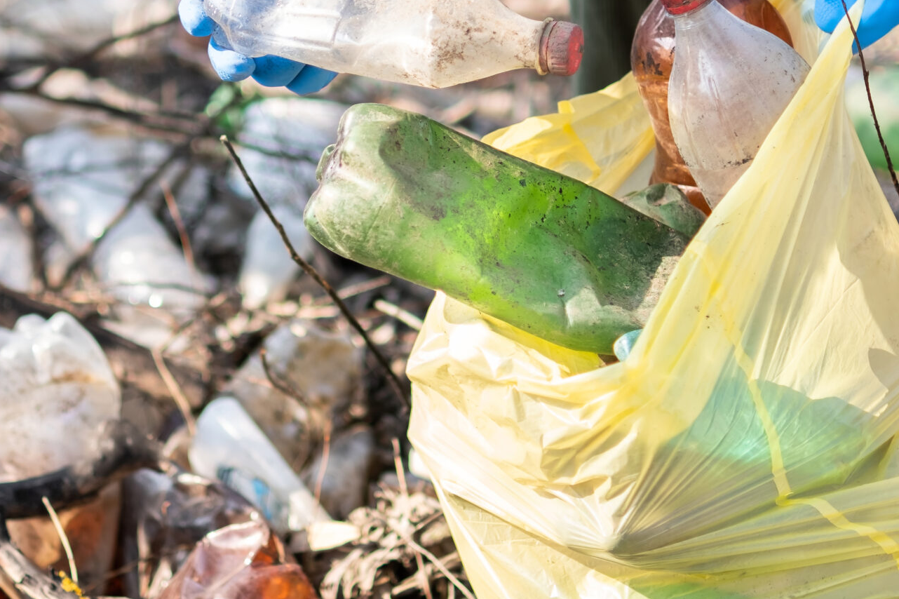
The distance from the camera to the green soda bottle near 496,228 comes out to 82.6 cm.
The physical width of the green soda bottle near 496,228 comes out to 8.4 cm.
